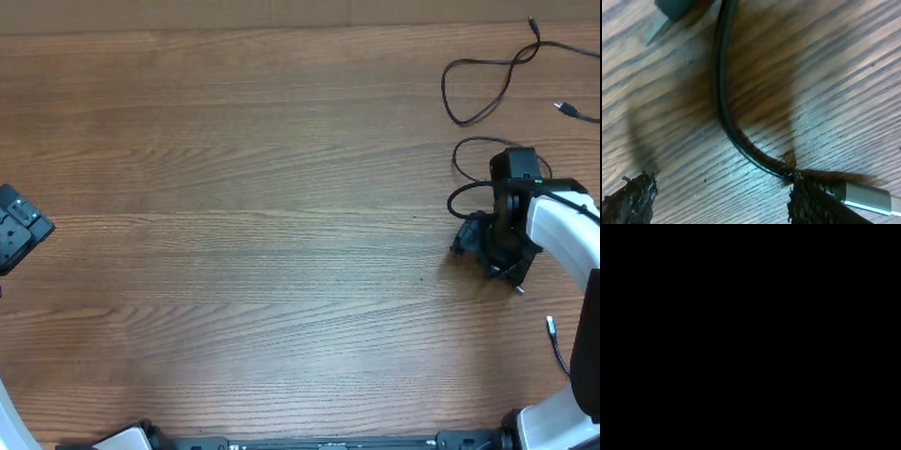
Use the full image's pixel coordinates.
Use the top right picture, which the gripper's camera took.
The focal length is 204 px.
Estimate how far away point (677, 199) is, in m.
0.11
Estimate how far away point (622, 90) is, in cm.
8.4
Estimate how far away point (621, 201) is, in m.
0.07
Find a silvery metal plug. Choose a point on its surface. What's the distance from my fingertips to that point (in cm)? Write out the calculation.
Where the fingertips would meet: pixel (725, 186), depth ≈ 9.5 cm
Silvery metal plug: pixel (868, 200), depth ≈ 9.6 cm
Forward = object depth − fingertip depth = 9.6 − 9.5 = 0.1 cm
Right of the fingertips ≈ 6.9 cm
Down from the fingertips ≈ 0.7 cm
Straight-line distance = √(forward² + right² + down²) = √(0.1² + 6.9² + 0.7²) = 6.9 cm
